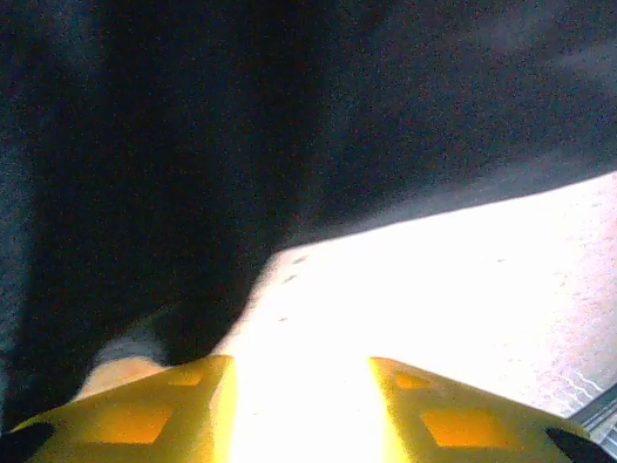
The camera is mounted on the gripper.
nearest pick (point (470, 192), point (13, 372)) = point (13, 372)
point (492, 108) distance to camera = 10.5 cm
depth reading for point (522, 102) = 11.1 cm
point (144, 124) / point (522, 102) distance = 9.1 cm
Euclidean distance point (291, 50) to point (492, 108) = 5.8 cm
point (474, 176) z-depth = 11.6 cm
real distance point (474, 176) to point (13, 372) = 10.5 cm
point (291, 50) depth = 7.0 cm
